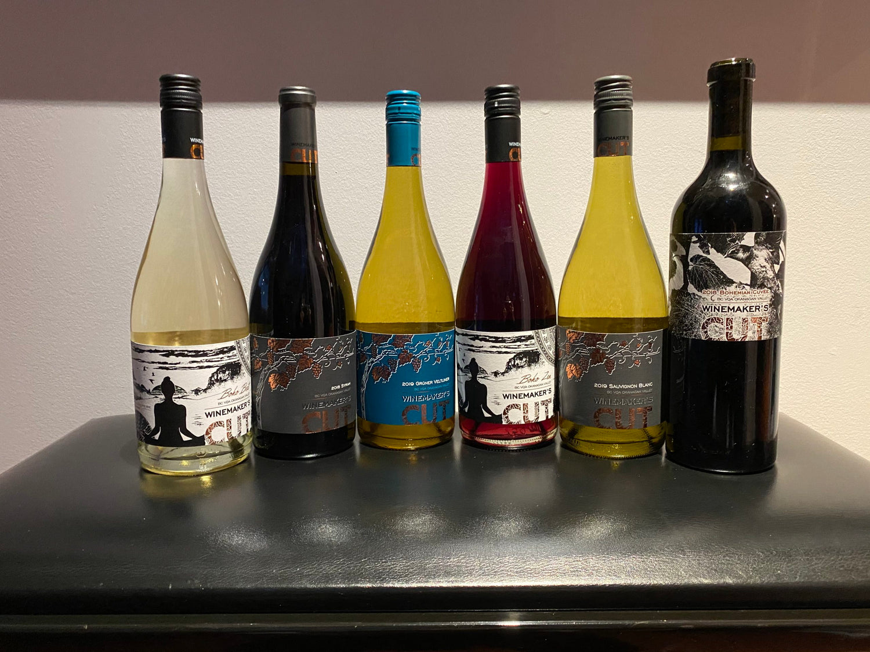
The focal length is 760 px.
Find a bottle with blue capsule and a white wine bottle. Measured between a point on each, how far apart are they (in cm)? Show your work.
Bottle with blue capsule: pixel (403, 307), depth: about 67.0 cm
White wine bottle: pixel (189, 314), depth: about 60.5 cm
Difference across the image: about 16.8 cm
Depth difference = 67.0 - 60.5 = 6.5 cm
Distance = sqrt(difference across the image^2 + depth difference^2) = sqrt(16.8^2 + 6.5^2) = 18.0 cm
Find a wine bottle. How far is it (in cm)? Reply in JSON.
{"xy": [725, 295], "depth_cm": 54.5}
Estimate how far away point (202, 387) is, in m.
0.565
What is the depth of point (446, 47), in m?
0.746
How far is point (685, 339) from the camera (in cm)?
57.2
